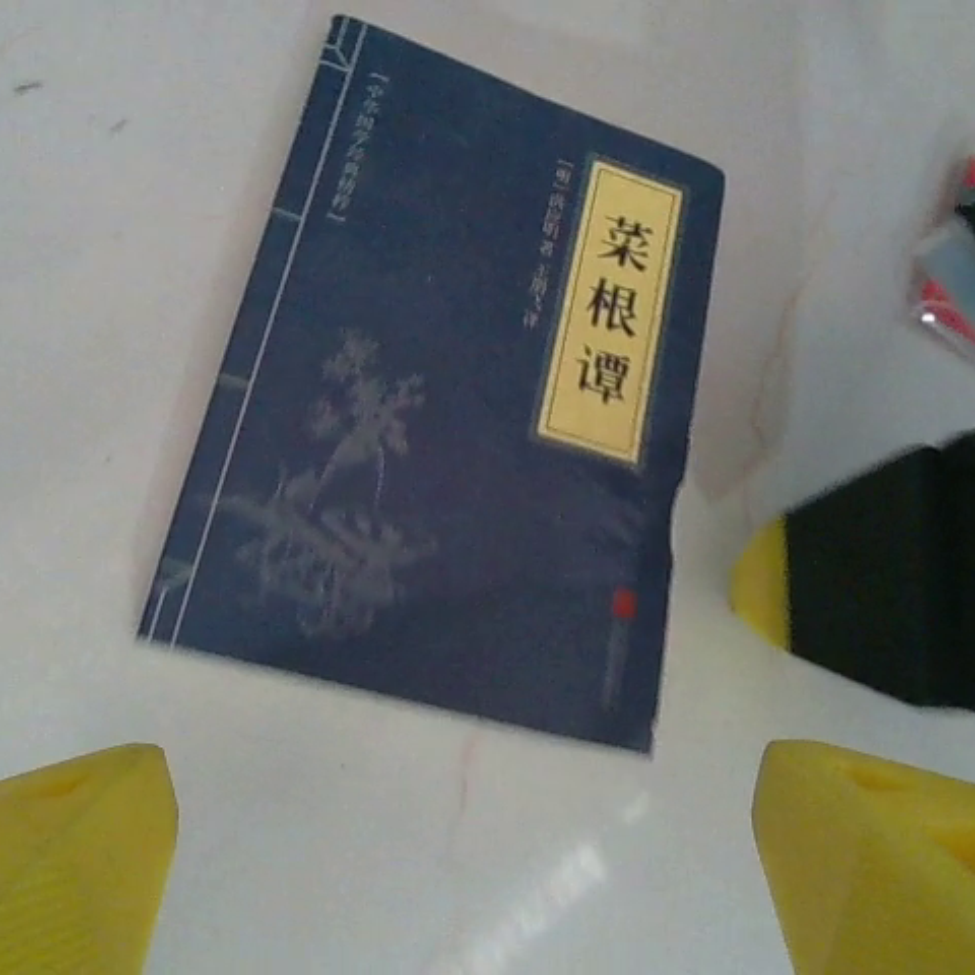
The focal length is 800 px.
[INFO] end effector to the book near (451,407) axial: 0.14 metres.
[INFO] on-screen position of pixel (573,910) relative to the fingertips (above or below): Below.
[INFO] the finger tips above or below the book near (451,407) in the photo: Below.
